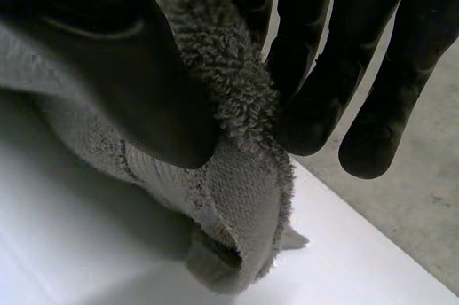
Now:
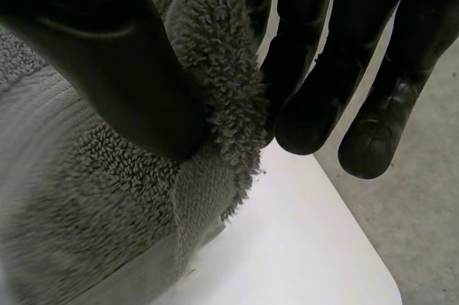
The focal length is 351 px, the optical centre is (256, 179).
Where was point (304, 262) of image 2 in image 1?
out of view
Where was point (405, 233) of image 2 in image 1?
out of view
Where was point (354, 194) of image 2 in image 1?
[418, 245]
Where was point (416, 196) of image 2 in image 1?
out of view
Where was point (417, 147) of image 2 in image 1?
out of view
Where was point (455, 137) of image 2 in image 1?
out of view
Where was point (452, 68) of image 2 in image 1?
out of view
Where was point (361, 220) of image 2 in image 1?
[434, 270]
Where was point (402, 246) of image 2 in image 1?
out of view
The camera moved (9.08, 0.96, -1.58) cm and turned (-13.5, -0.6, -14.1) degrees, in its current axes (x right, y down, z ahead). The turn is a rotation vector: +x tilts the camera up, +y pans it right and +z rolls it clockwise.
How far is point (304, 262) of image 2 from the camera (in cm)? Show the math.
In image 1: out of view, so can't triangulate
Estimated depth ≈ 46.0 cm
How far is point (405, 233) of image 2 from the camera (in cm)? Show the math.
In image 1: out of view, so can't triangulate
Estimated depth ≈ 61.7 cm
